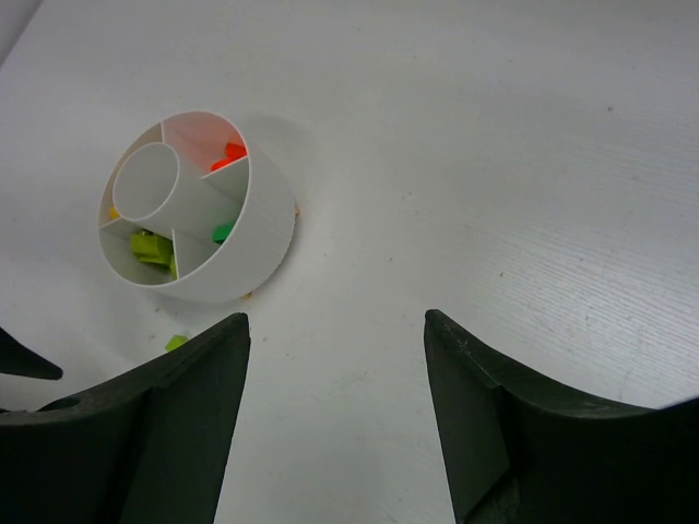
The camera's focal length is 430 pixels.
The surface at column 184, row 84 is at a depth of 19.9 inches.
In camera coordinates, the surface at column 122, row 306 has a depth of 17.5 inches.
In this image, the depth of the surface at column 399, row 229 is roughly 14.2 inches.
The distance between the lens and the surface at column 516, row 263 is 12.6 inches.
